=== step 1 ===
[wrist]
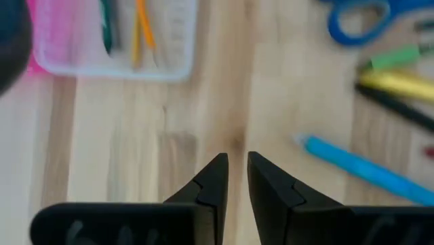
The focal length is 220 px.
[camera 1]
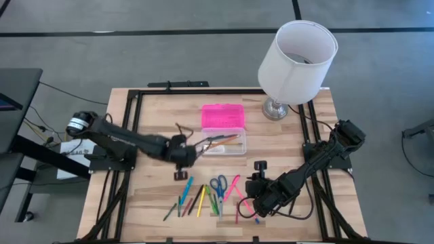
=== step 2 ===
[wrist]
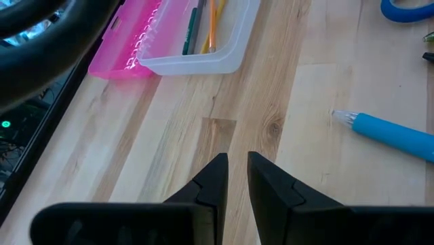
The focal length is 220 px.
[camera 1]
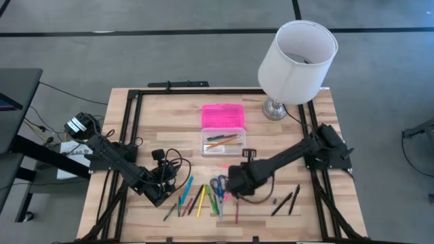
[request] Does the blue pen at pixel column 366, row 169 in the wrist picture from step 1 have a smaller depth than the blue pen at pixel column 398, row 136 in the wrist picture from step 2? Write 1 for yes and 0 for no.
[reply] 0
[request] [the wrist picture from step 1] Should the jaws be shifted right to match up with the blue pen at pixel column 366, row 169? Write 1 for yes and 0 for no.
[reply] 1
